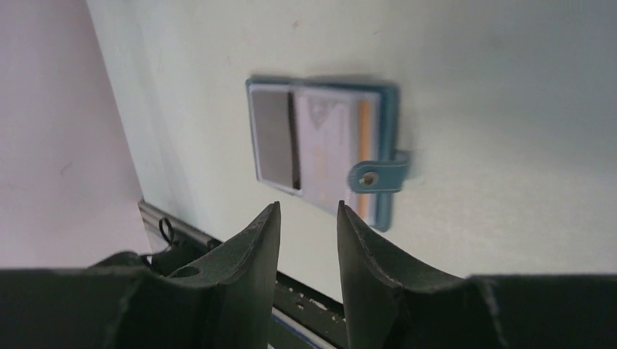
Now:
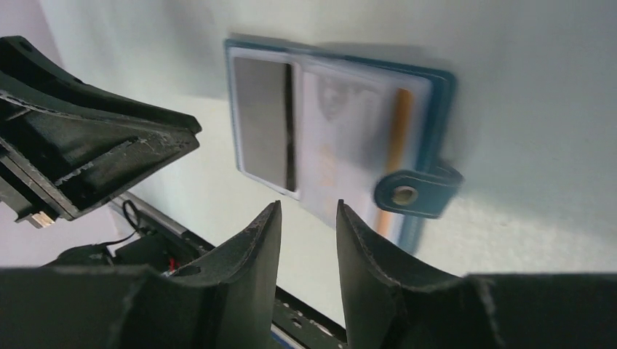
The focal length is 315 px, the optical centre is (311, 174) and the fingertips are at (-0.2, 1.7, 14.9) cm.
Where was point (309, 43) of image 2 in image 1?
[303, 77]
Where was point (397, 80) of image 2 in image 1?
[358, 94]
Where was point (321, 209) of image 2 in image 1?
[319, 199]
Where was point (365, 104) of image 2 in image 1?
[339, 113]
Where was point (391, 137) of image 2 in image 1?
[358, 136]
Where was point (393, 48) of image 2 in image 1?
[357, 75]
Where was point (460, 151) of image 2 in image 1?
[410, 140]
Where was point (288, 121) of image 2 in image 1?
[292, 134]
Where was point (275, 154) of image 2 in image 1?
[284, 161]
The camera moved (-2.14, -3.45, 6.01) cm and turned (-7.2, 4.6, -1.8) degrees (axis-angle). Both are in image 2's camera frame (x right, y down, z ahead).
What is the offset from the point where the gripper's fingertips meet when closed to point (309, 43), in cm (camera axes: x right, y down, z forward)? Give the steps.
In image 1: (303, 77)
Lens distortion: small
Corrected for the turn = (303, 77) rotated by (7.2, -4.6, 1.8) degrees = (280, 30)
Shift in x = 280 - 309 = -29 px
Pixels from centre = 280 - 311 = -31 px
Depth = (focal length * move right - pixels from centre * move ahead) / shift = (315 * (-2.14) - (-31) * 6.01) / (-29) = (-674.1 - (-186.31)) / (-29) = -487.79 / (-29) = 16.8 cm
Right of the camera = (x - centre x) * depth / focal length = (309 - 311) * 16.8 / 315 = -0.1 cm
Down from the camera = (y - centre y) * depth / focal length = (43 - 174) * 16.8 / 315 = -7.0 cm
From the fingertips = (right, down, depth) - fingertips = (-0.1, -7.0, 16.8) - (-0.2, 1.7, 14.9) = (0.1, -8.7, 1.9) cm
Would the fingertips close on that exact spot? no
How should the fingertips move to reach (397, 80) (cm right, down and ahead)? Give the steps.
In image 1: (358, 94)
Lens distortion: small
Corrected for the turn = (358, 94) rotated by (7.2, -4.6, 1.8) degrees = (337, 52)
Shift in x = 337 - 397 = -60 px
Pixels from centre = 337 - 311 = 26 px
Depth = (focal length * move right - pixels from centre * move ahead) / shift = (315 * (-2.14) - 26 * 6.01) / (-60) = (-674.1 - 156.26) / (-60) = -830.36 / (-60) = 13.8 cm
Right of the camera = (x - centre x) * depth / focal length = (397 - 311) * 13.8 / 315 = 3.8 cm
Down from the camera = (y - centre y) * depth / focal length = (80 - 174) * 13.8 / 315 = -4.1 cm
From the fingertips = (right, down, depth) - fingertips = (3.8, -4.1, 13.8) - (-0.2, 1.7, 14.9) = (4.0, -5.8, -1.1) cm
Would the fingertips close on that exact spot? no
